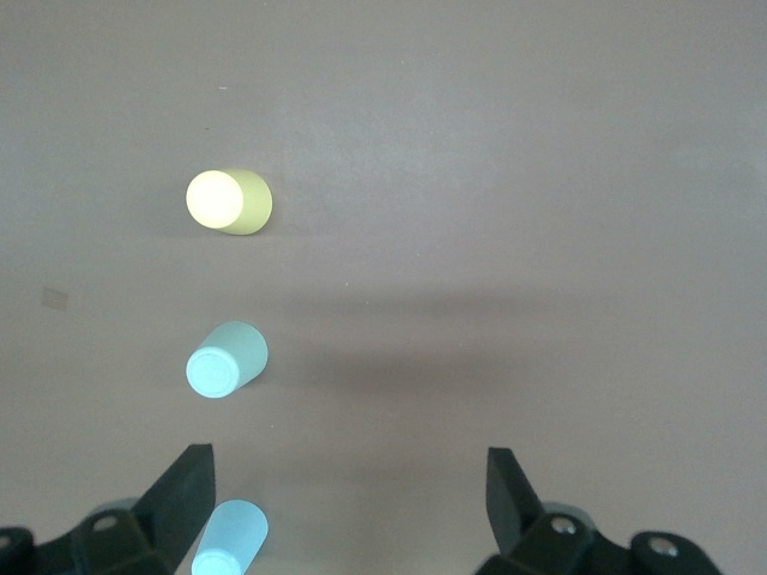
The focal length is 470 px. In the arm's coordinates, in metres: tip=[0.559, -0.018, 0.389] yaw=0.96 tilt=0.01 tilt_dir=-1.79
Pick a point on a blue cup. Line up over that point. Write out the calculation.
Blue cup: pixel (230, 358)
Spot straight below the gripper: (378, 299)
Gap right in the picture ≈ -0.153 m
Gap up in the picture ≈ -0.050 m
Picture right, in the arm's axes = (cos(yaw), sin(yaw)) = (cos(0.96), sin(0.96)) = (0.574, 0.819)
Picture up, in the arm's axes = (-sin(yaw), cos(yaw)) = (-0.819, 0.574)
Move = gap right × picture right + gap up × picture up = -0.153 × (0.574, 0.819) + (-0.050) × (-0.819, 0.574) = (-0.047, -0.154) m
Target = tip + move = (0.559, -0.018) + (-0.047, -0.154) = (0.512, -0.172) m
Length of the move = √((-0.047)² + (-0.154)²) = 0.161 m
Already lined up (within 0.02 m)? 0.161 ≥ 0.02, so no
